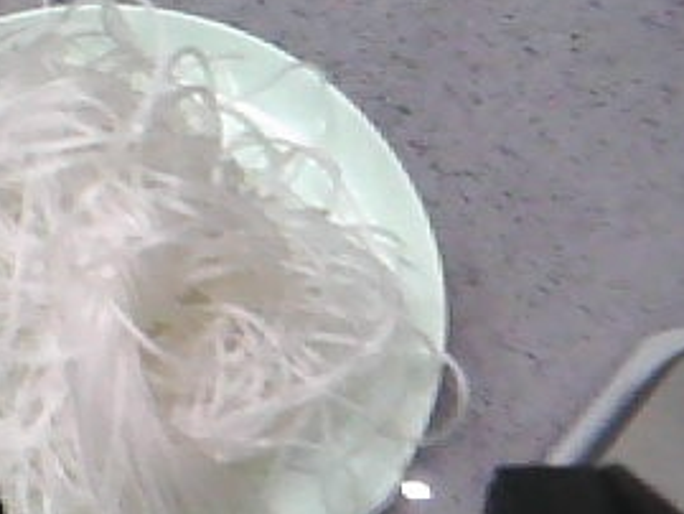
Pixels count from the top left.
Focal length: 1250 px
Depth estimate for the point at (115, 197), please. Use centimetres. Number only.
=> 26.3
Depth estimate for the point at (21, 97), please. Use centimetres. Number only.
=> 28.7
Depth estimate for the point at (512, 3), please. Use centimetres. Number only.
=> 42.2
Depth estimate for the point at (19, 146), please. Use centimetres. Number only.
=> 27.8
Depth estimate for the point at (550, 199), please. Use centimetres. Number only.
=> 39.2
Depth estimate for the point at (354, 13), please. Use centimetres. Number only.
=> 40.7
Estimate the camera's range to the point at (654, 199). Use centimetres. Number only.
=> 40.0
dist the point at (19, 146) to the point at (115, 197), in centimetres? Number only.
=> 3.1
